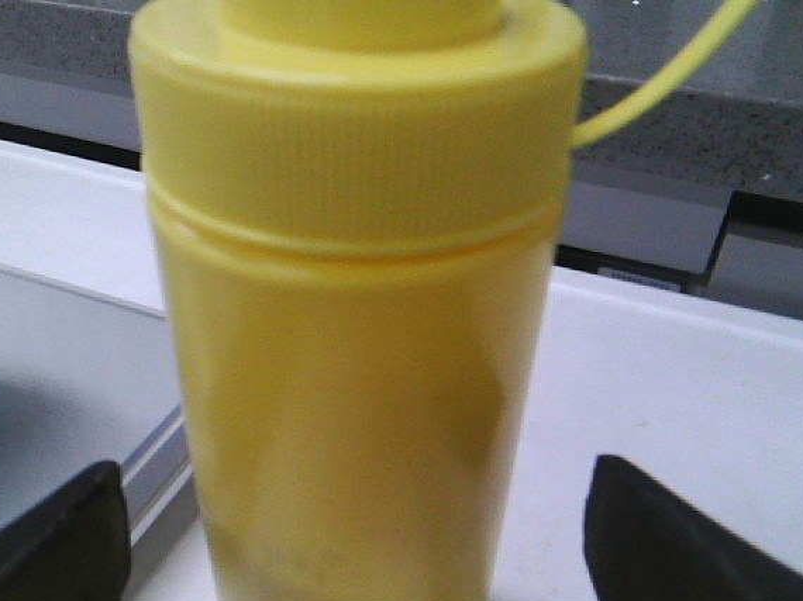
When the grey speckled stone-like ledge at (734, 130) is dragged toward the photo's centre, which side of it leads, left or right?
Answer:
Left
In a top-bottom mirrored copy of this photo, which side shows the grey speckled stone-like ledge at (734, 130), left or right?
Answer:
Right
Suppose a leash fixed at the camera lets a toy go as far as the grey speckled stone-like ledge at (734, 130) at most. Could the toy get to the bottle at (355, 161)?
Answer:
Yes
